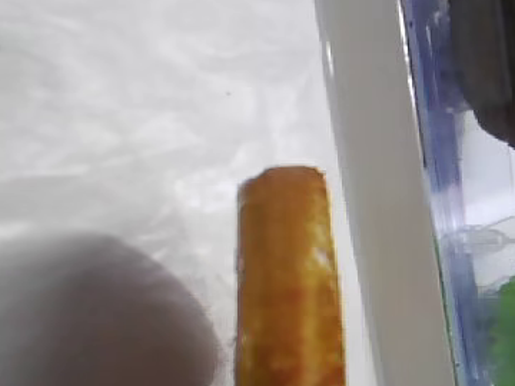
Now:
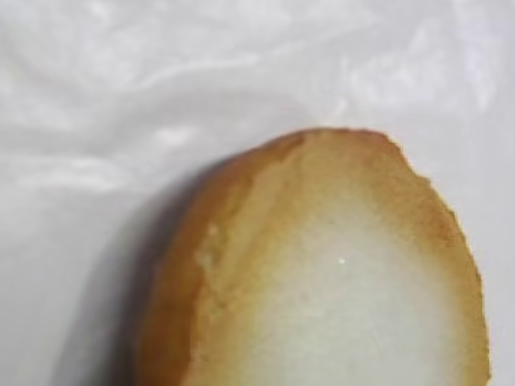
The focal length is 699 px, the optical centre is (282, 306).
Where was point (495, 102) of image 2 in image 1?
hidden
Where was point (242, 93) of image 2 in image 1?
[72, 197]
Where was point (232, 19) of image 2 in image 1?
[65, 136]
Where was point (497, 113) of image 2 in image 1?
hidden
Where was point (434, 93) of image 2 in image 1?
hidden
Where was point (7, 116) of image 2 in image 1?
out of view
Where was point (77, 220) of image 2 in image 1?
out of view
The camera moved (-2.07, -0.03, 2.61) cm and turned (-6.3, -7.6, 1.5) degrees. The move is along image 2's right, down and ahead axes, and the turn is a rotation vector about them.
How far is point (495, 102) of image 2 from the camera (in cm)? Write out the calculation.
Same point in image 1: hidden, so can't triangulate
Depth: about 19.1 cm
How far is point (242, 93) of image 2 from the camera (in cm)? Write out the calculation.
Same point in image 1: (72, 197)
Lens distortion: small
Without the rotation = (72, 197) rotated by (6.3, 7.6, -1.5) degrees = (163, 125)
Shift in x = 163 - 242 = -79 px
Pixels from centre = 163 - 282 = -119 px
Depth = (focal length * move right - pixels from centre * move ahead) / shift = (699 * (-2.07) - (-119) * 2.61) / (-79) = (-1446.93 - (-310.59)) / (-79) = -1136.34 / (-79) = 14.4 cm
